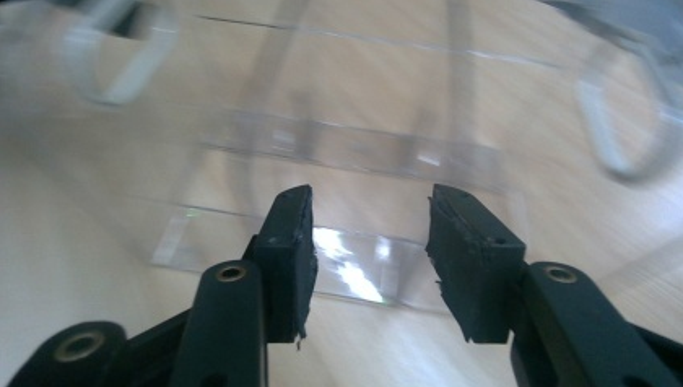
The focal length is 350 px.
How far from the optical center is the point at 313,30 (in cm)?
37.4

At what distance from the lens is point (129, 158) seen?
27.0 cm

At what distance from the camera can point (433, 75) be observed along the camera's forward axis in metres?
0.34

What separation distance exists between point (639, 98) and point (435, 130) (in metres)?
0.22

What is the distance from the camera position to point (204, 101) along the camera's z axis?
1.010ft

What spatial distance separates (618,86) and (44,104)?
0.53 m

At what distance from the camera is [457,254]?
0.08 metres

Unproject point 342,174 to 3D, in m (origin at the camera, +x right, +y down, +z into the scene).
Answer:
(0.001, -0.014, 0.272)

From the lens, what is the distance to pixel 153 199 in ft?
0.82

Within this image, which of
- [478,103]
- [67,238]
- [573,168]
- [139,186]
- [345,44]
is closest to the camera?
[67,238]

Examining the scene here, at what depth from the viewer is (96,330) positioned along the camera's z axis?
0.06 meters

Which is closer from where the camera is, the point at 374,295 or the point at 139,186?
the point at 374,295

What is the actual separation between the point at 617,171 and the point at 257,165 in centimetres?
29.2

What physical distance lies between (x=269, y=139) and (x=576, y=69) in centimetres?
32.0

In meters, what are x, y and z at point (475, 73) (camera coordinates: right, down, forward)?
(0.132, -0.118, 0.348)

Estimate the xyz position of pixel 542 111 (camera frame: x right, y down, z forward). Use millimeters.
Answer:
(185, -76, 323)

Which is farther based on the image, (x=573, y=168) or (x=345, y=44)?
(x=345, y=44)

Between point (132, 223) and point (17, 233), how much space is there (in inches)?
2.86

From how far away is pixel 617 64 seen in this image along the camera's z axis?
0.37 meters

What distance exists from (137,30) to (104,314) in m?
0.16

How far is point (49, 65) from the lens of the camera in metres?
0.32

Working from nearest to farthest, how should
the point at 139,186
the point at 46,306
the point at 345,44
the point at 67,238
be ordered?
the point at 46,306 → the point at 67,238 → the point at 139,186 → the point at 345,44

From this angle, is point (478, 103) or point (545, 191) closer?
point (545, 191)
